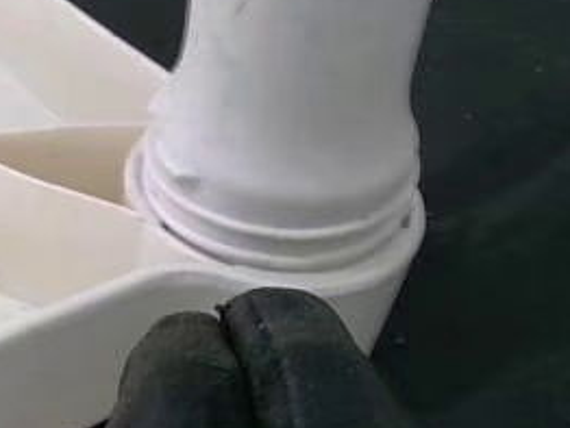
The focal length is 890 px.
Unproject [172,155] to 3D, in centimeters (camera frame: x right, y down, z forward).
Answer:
(-1.8, -0.9, 14.0)

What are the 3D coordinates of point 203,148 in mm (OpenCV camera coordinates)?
(-13, -10, 136)

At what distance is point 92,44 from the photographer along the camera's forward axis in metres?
0.200

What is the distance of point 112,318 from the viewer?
12.9cm

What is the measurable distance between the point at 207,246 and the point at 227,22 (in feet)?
0.113

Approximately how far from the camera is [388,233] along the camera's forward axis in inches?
5.80

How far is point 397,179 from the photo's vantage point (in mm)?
144

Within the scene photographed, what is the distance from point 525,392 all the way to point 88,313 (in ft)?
0.300

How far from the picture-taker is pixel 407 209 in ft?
0.494

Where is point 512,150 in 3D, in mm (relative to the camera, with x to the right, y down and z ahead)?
(59, -16, 241)

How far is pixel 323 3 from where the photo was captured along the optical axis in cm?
12.0

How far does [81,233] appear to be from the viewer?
15.1 centimetres

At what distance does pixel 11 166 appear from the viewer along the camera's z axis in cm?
17.0

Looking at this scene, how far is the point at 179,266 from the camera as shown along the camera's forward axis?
0.447 feet
